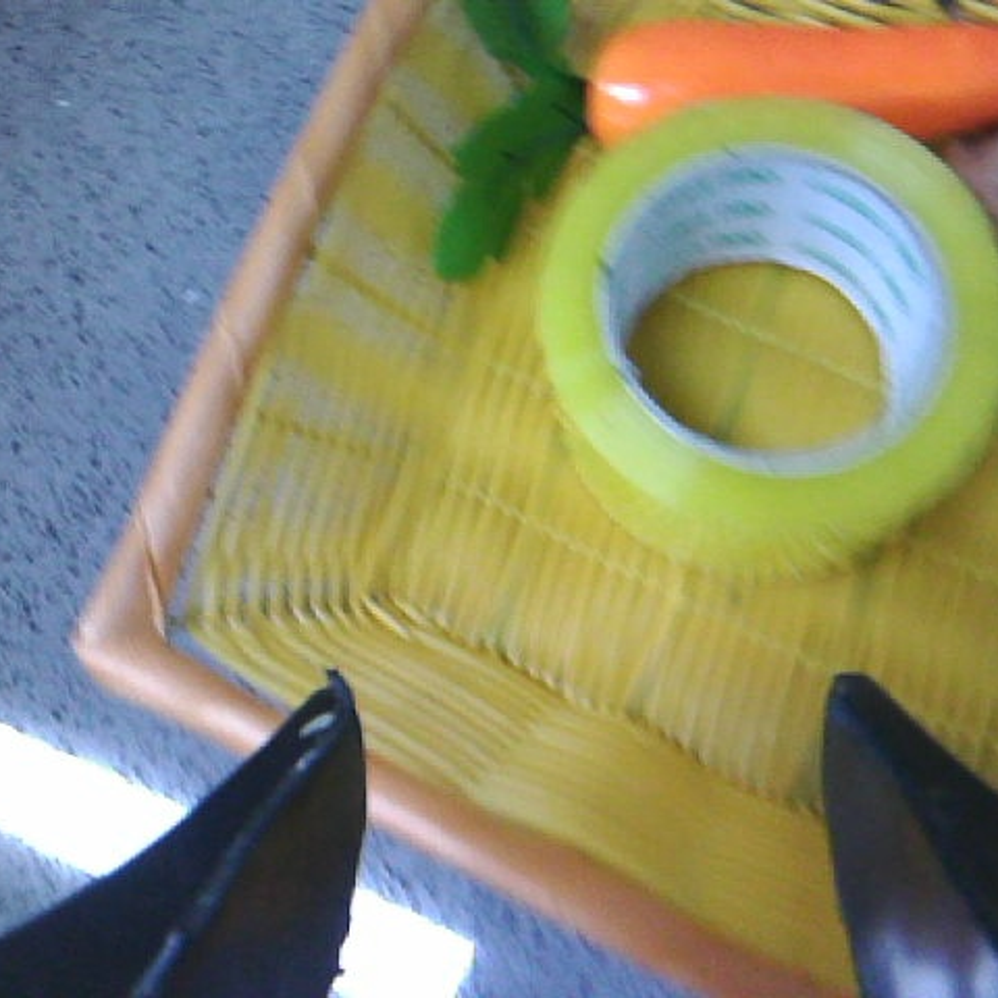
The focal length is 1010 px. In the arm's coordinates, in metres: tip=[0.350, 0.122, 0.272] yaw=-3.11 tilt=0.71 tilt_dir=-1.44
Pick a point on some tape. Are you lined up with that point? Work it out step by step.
Tape: at (805, 186)
Spot straight below the gripper: (633, 797)
Gap right in the image ≈ 0.052 m
Gap up in the image ≈ 0.147 m
Image right, in the arm's axes = (cos(yaw), sin(yaw)) = (cos(-3.11), sin(-3.11)) = (-1.000, -0.032)
Image up, in the arm's axes = (-sin(yaw), cos(yaw)) = (0.032, -1.000)
Move = gap right × image right + gap up × image up = 0.052 × (-1.000, -0.032) + 0.147 × (0.032, -1.000) = (-0.047, -0.149) m
Goal = tip + move = (0.350, 0.122) + (-0.047, -0.149) = (0.303, -0.027) m
Length of the move = √((-0.047)² + (-0.149)²) = 0.156 m
Lined up (within 0.02 m)? 0.156 ≥ 0.02, so no
